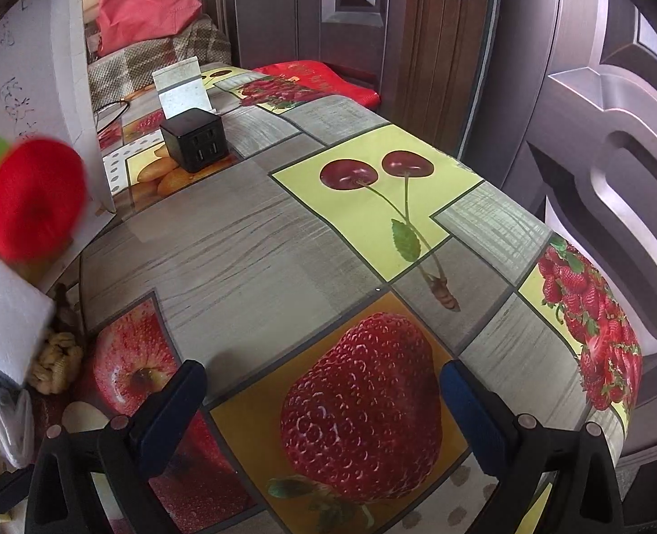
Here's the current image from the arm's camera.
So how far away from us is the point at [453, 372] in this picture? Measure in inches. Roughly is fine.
4
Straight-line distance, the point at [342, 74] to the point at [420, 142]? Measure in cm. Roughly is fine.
49
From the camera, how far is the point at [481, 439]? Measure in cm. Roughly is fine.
6
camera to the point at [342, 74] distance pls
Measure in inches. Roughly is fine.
22
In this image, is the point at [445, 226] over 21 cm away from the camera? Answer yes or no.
no
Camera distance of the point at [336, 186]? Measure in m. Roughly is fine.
0.17
